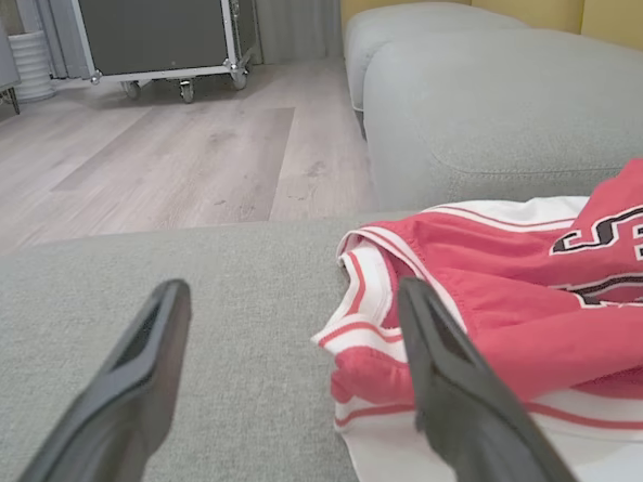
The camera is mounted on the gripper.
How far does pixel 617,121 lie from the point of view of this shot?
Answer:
It's about 66.2 cm away.
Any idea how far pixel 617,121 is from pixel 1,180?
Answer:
Roughly 178.2 cm.
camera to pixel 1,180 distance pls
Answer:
I'd say 171.9 cm.
